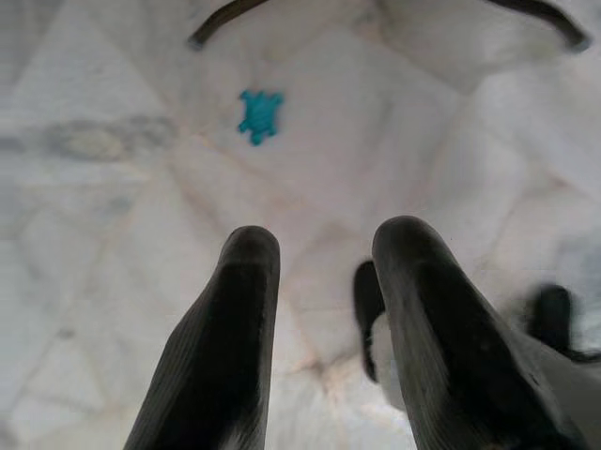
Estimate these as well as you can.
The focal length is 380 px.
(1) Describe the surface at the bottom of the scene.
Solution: It is a pale, marble-like floor with irregular veins and patches.
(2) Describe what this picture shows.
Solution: Two dark gripper fingers point toward a small teal turtle-shaped object on a pale marble-like floor, with curved dark bars at the top and part of a person's dark footwear at the lower right.
(3) For this image, determine the depth of pixel (470, 86). (in centimetres)
Solution: The depth is 61.0 centimetres.
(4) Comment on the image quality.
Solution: The image is soft and somewhat blurry, with dull, muted lighting.
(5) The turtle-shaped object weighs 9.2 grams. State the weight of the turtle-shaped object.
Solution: 9.2 grams
